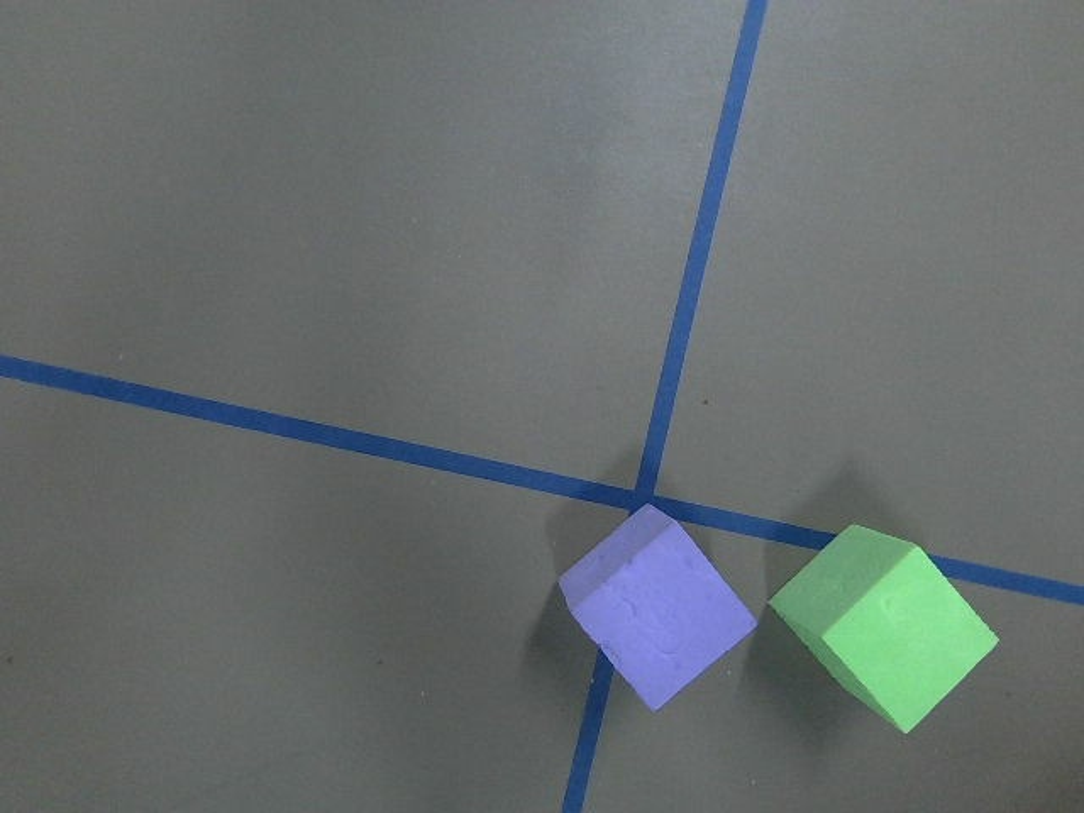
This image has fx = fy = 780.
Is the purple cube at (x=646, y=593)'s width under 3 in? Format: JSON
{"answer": true}
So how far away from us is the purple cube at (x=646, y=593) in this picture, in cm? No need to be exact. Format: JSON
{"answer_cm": 34}
